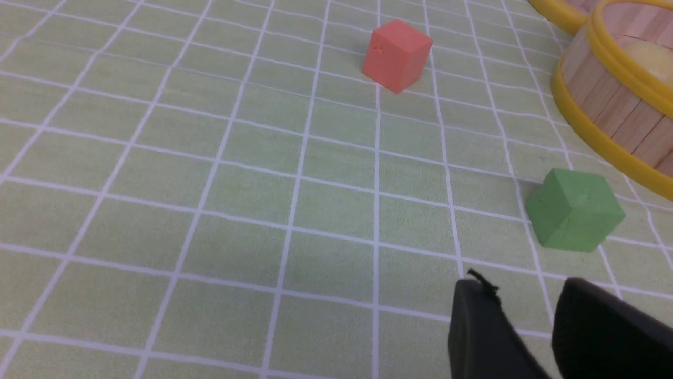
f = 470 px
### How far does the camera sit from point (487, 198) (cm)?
30.5 cm

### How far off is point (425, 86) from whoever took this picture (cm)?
38.3 cm

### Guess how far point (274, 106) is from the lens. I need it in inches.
12.6 in

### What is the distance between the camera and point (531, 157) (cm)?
34.7 cm

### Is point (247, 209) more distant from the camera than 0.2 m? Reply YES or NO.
YES

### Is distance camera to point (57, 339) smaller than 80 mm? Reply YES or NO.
NO

